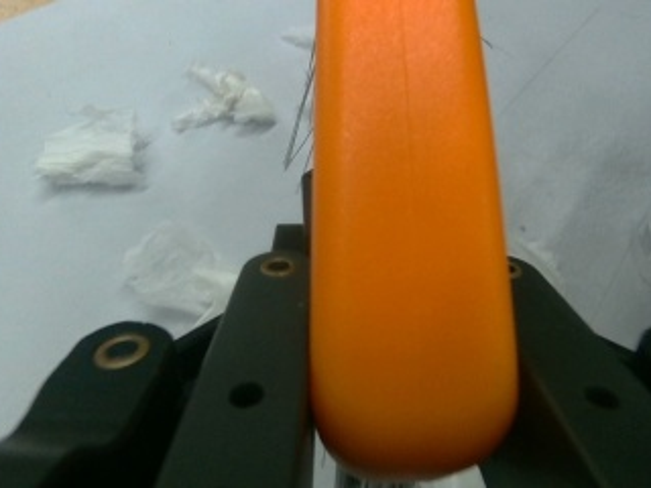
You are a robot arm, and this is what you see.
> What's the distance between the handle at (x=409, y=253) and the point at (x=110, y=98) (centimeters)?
24.9 centimeters
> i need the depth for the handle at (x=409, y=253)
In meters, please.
0.065 meters
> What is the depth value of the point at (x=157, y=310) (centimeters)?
18.2 centimeters
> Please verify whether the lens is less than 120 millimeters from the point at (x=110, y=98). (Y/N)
N
